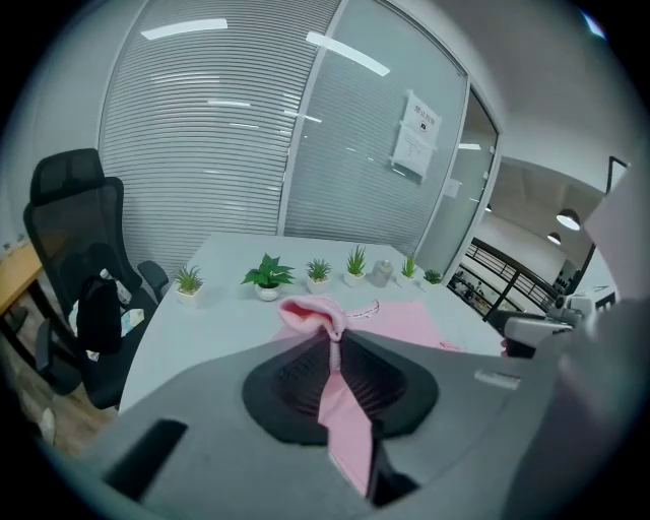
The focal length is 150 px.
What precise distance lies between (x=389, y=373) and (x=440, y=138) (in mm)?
1349

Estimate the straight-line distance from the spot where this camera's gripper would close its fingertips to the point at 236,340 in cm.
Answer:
24.6

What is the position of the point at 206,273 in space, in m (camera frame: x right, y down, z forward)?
(-0.346, 0.048, 0.360)

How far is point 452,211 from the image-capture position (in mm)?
1436

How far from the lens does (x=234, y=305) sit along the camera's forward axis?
1.004ft

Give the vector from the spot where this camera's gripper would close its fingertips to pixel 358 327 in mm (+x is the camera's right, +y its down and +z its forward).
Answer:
(53, 103, 207)

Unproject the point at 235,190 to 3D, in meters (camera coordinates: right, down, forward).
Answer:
(-0.429, -0.300, 0.594)

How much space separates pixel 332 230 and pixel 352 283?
1.542 ft

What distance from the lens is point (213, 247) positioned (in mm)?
482

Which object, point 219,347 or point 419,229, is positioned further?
point 419,229

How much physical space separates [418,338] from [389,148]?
36.09 inches

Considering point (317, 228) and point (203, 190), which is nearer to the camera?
point (203, 190)

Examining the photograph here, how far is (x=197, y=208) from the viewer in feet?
1.846

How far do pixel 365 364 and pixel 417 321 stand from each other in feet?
1.139

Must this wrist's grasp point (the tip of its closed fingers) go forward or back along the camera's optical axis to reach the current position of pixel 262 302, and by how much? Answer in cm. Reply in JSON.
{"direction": "forward", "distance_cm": 22.9}

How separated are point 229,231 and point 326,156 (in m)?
0.598

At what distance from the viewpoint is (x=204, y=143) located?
0.445m

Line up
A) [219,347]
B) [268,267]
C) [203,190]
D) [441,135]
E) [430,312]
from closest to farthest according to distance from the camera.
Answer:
[219,347] → [268,267] → [430,312] → [203,190] → [441,135]

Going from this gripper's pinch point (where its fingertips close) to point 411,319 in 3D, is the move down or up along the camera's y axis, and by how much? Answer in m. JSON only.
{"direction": "down", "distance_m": 0.106}

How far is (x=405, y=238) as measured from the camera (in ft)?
3.670

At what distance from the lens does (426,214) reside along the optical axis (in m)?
1.073

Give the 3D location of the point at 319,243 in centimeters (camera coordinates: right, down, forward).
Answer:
(-5.2, -6.5, 72.7)

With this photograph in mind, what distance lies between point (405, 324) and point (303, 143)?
79.0cm

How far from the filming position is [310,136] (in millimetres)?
591

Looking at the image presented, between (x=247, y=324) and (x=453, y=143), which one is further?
(x=453, y=143)

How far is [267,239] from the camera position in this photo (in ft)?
2.120

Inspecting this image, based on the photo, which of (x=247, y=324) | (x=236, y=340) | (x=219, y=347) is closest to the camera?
(x=219, y=347)
